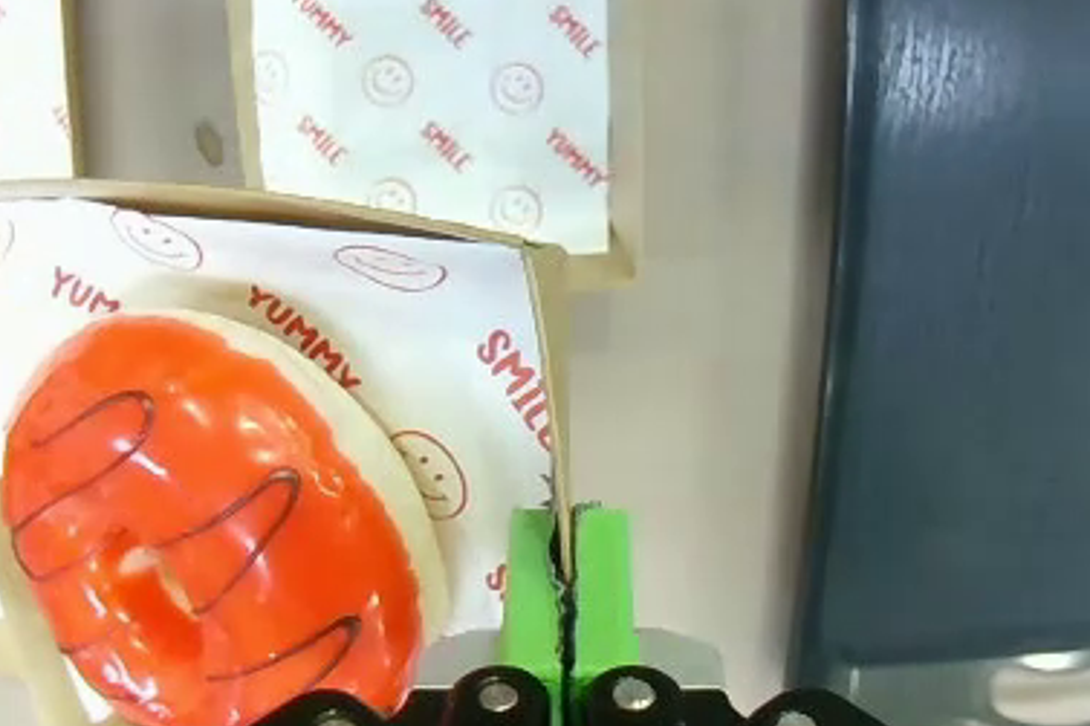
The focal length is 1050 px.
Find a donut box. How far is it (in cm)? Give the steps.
Pixel: (435, 7)
Opposite edges: (234, 72), (639, 64)
Span in the image = √((639 - 234)² + (72 - 64)²) = 405 px
True span ≈ 14.4 cm
Depth = focal length · true span / span in the image = 1050 · 14.4 / 405 = 37.3 cm
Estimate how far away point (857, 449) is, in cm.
39.5
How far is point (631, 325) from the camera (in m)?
0.388
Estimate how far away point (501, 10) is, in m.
0.352
